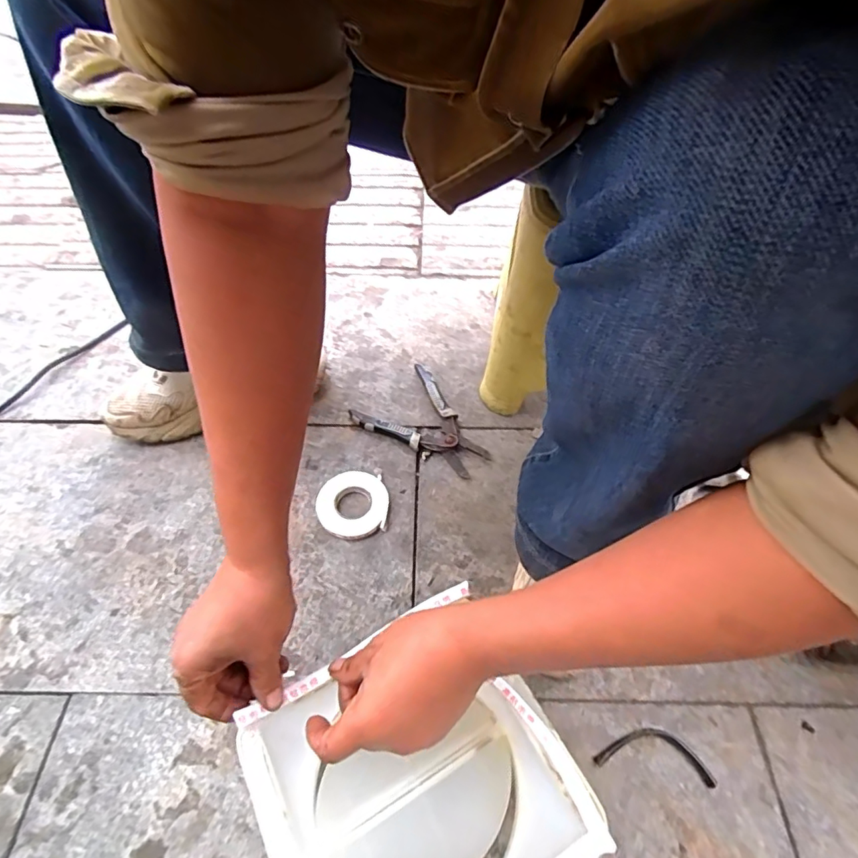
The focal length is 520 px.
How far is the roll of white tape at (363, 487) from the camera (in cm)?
56.9
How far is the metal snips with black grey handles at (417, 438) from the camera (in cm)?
63.6
